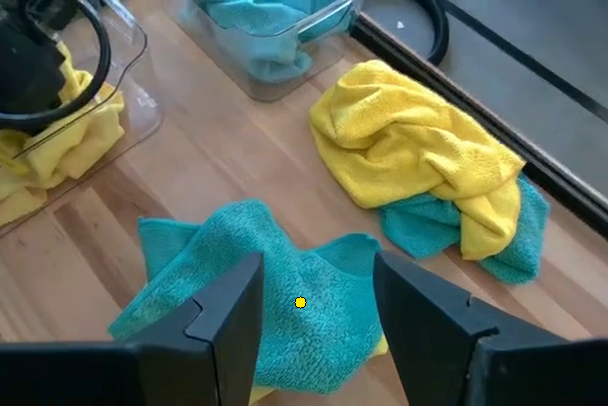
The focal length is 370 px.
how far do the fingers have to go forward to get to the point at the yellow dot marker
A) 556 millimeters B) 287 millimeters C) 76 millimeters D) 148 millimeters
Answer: D) 148 millimeters
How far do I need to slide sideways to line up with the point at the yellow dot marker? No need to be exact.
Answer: 2 millimeters left.
